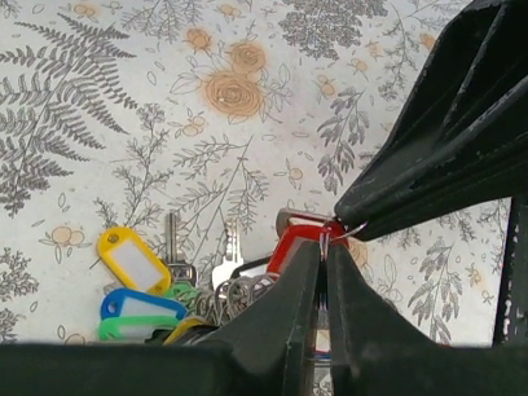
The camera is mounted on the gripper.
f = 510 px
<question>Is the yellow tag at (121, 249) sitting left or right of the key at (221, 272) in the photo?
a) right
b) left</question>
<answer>b) left</answer>
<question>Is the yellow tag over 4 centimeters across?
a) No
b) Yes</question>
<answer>a) No</answer>
